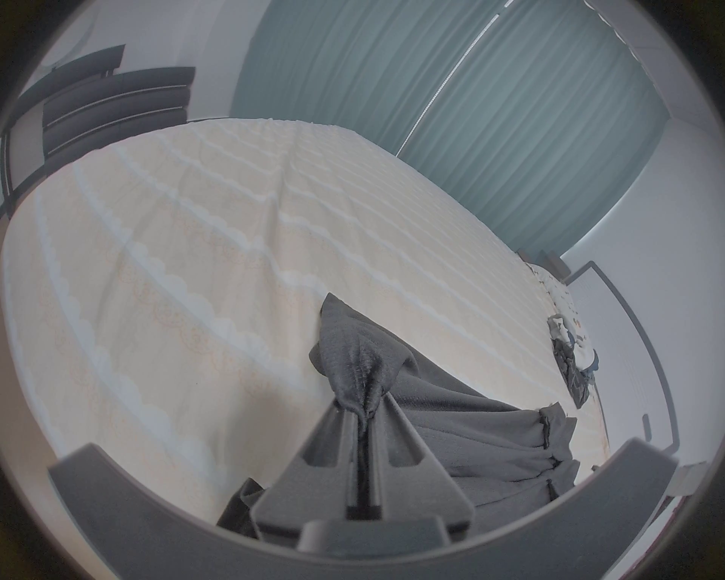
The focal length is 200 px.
Prompt: Can you measure point column 238, row 162 to point column 432, row 265? Answer in centimeters. A rough figure will do.
Response: roughly 37 centimetres

Prompt: What distance separates point column 258, row 229 from point column 474, row 437? Answer in centimeters. A rough figure will do.
Response: roughly 30 centimetres

Prompt: Figure out whether point column 238, row 162 or point column 489, row 288 is nearer the camera.
Response: point column 238, row 162

Prompt: What is the Euclidean distance between point column 508, row 330 and point column 218, row 267? Answer in centimeters. A rough figure will do.
Response: roughly 49 centimetres

Prompt: What is the depth value of point column 432, row 265? Answer in centimeters. A rough figure will do.
Response: roughly 33 centimetres

Prompt: Looking at this photo, what's the depth of point column 508, row 330? Answer in centimeters. A rough figure will do.
Response: roughly 35 centimetres

Prompt: Is point column 218, row 267 further back in the scene than point column 258, row 229? Reply YES or NO.
Response: NO

